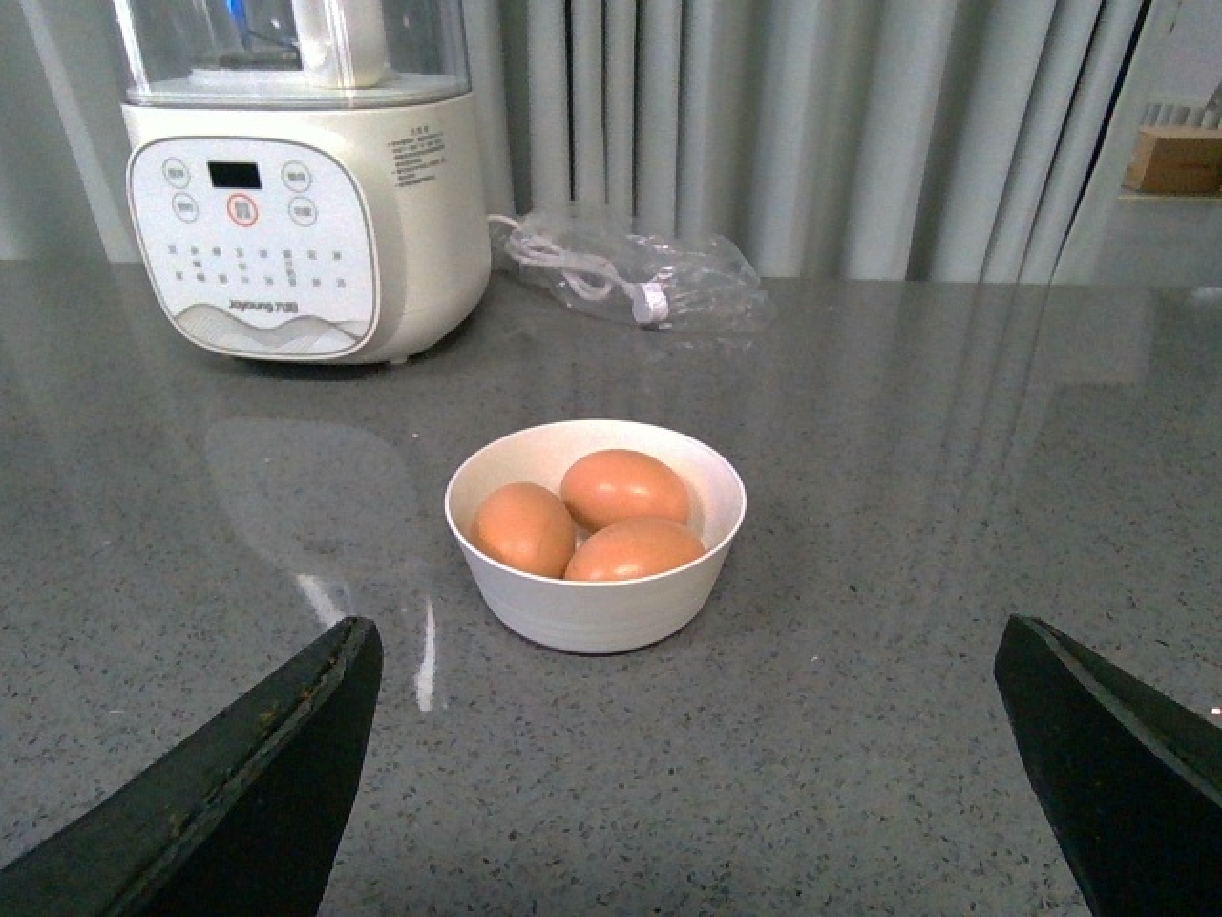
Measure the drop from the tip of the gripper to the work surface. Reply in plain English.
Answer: The tool tip's height over the work surface is 13.7 cm.
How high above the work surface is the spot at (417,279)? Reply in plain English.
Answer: Measured up from the work surface, the spot at (417,279) is at 6.6 cm.
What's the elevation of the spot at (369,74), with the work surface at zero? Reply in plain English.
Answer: The spot at (369,74) is 17.9 cm above the work surface.
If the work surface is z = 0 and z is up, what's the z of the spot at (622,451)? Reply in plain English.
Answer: Measured up from the work surface, the spot at (622,451) is at 4.4 cm.
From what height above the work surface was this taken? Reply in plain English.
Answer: The camera is 20.8 cm above the work surface.
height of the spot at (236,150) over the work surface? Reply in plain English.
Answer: Relative to the work surface, the height of the spot at (236,150) is 14.4 cm.
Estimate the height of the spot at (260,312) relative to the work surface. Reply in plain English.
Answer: Relative to the work surface, the height of the spot at (260,312) is 5.2 cm.
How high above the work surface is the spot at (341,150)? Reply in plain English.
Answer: The spot at (341,150) is 14.4 cm above the work surface.
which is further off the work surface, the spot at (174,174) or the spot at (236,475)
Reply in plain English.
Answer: Of the spot at (174,174) and the spot at (236,475), the spot at (174,174) is higher.
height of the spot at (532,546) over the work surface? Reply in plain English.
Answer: The spot at (532,546) is 3.8 cm above the work surface.
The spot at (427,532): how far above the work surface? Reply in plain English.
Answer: Relative to the work surface, the height of the spot at (427,532) is 0.0 cm.
